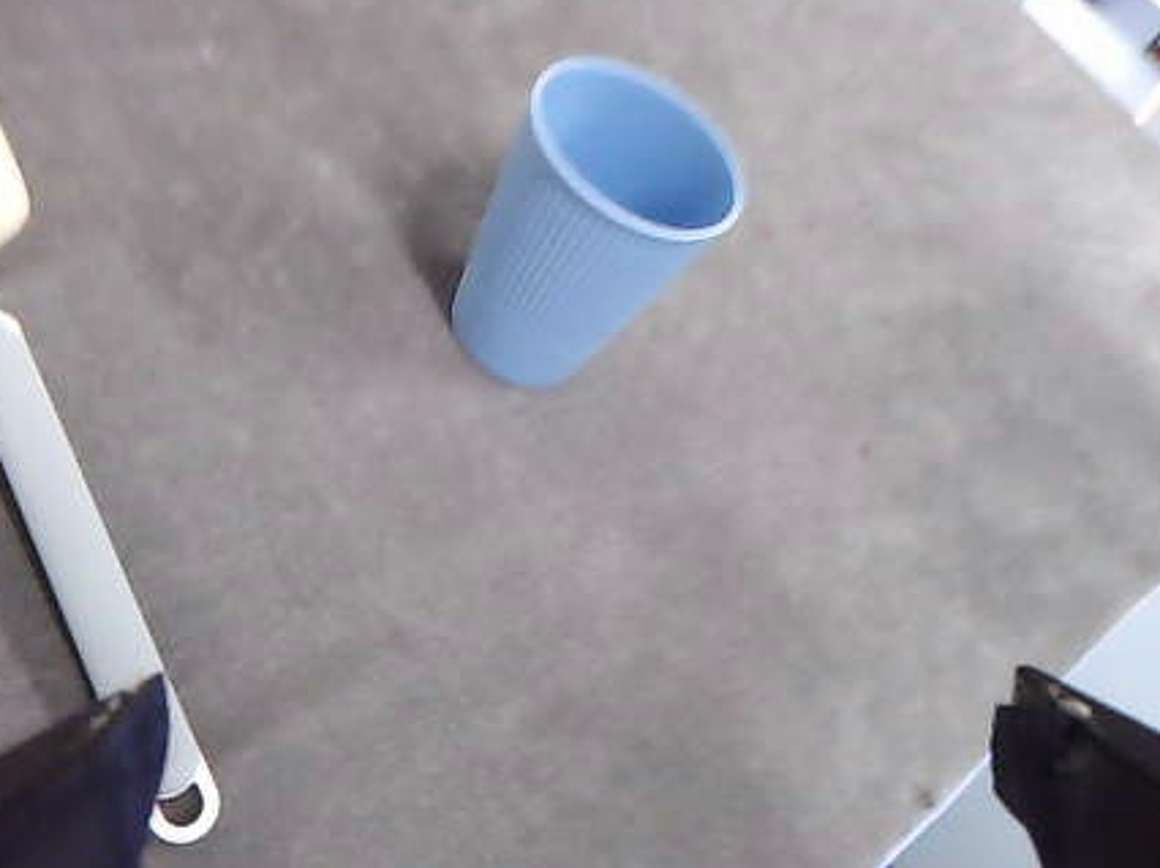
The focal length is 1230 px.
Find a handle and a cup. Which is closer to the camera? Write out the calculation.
Handle: at (113, 638), depth ≈ 33.5 cm
Cup: at (652, 148), depth ≈ 45.6 cm
Comparison: 33.5 < 45.6
Answer: handle
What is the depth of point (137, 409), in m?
0.397
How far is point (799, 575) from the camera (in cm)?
49.3
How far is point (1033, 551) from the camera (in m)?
0.571
